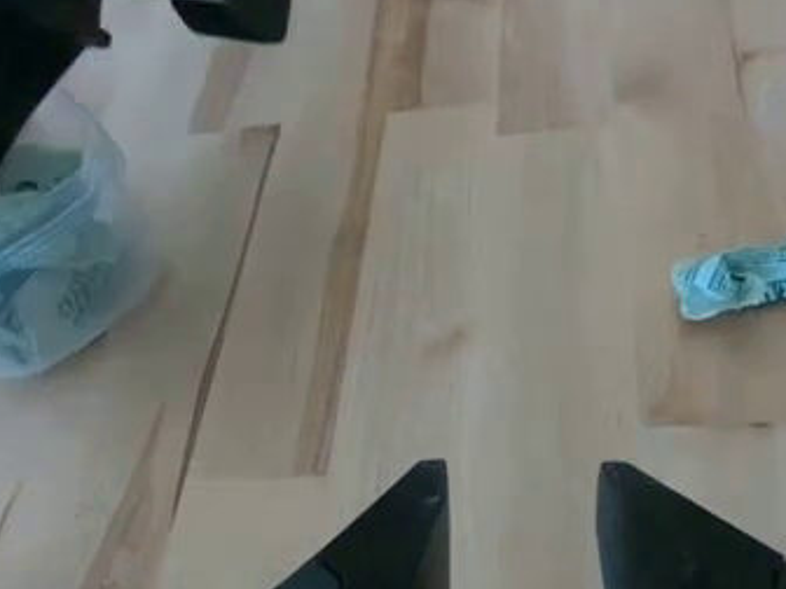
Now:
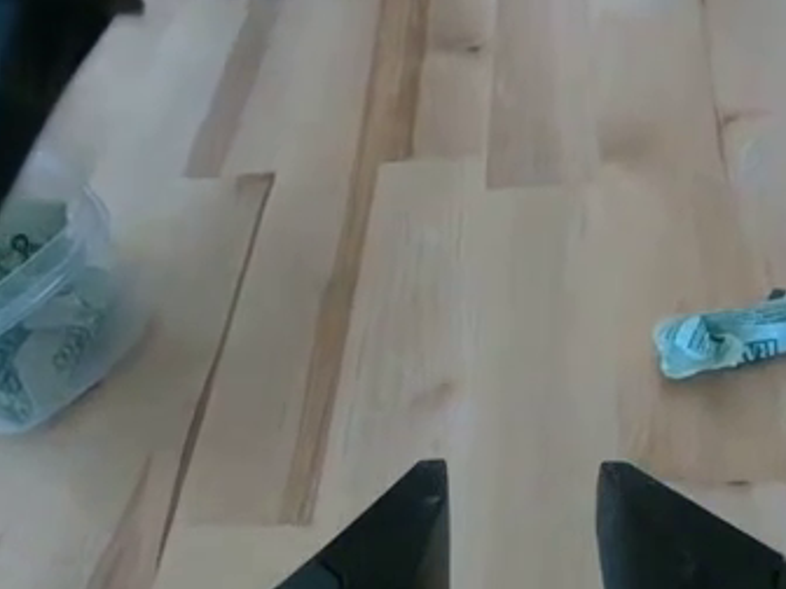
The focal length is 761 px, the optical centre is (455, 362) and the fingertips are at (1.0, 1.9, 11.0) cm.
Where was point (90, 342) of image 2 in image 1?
[96, 292]
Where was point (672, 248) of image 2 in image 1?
[690, 189]
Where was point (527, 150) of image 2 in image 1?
[538, 95]
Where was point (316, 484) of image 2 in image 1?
[331, 435]
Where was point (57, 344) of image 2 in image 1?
[61, 289]
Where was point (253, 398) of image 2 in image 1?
[264, 349]
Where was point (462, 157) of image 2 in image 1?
[471, 104]
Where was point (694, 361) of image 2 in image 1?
[714, 302]
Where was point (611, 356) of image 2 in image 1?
[628, 300]
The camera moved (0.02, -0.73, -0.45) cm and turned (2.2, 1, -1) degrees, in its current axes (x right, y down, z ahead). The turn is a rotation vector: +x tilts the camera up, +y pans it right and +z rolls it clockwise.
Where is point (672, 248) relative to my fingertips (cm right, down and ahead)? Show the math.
Match in image 1: (690, 189)
Lens distortion: small
Corrected for the turn = (690, 189) rotated by (-2.2, -1, 1) degrees = (676, 224)
Disparity in y = 224 − 248 = -24 px
Pixels from centre = 224 − 362 = -138 px
Depth = (focal length × move down − pixels from centre × move ahead) / disparity = (761 × (-0.73) − (-138) × (-0.45)) / (-24) = (-555.53 − 62.1) / (-24) = -617.63 / (-24) = 25.7 cm
Right of the camera = (x − centre x) × depth / focal length = (672 − 455) × 25.7 / 761 = 7.3 cm
Down from the camera = (y − centre y) × depth / focal length = (248 − 362) × 25.7 / 761 = -3.8 cm
Offset = (right, down, depth) − fingertips = (7.3, -3.8, 25.7) − (1.0, 1.9, 11.0) = (6.3, -5.7, 14.7) cm
Is that point where the fingertips would close? no
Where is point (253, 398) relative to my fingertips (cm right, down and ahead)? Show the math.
Match in image 1: (264, 349)
Lens distortion: small
Corrected for the turn = (264, 349) rotated by (-2.2, -1, 1) degrees = (250, 375)
Disparity in y = 375 − 398 = -23 px
Pixels from centre = 375 − 362 = 13 px
Depth = (focal length × move down − pixels from centre × move ahead) / disparity = (761 × (-0.73) − 13 × (-0.45)) / (-23) = (-555.53 − (-5.85)) / (-23) = -549.68 / (-23) = 23.9 cm
Right of the camera = (x − centre x) × depth / focal length = (253 − 455) × 23.9 / 761 = -6.3 cm
Down from the camera = (y − centre y) × depth / focal length = (398 − 362) × 23.9 / 761 = 1.1 cm
Offset = (right, down, depth) − fingertips = (-6.3, 1.1, 23.9) − (1.0, 1.9, 11.0) = (-7.3, -0.8, 12.9) cm
Is that point where the fingertips would close? no
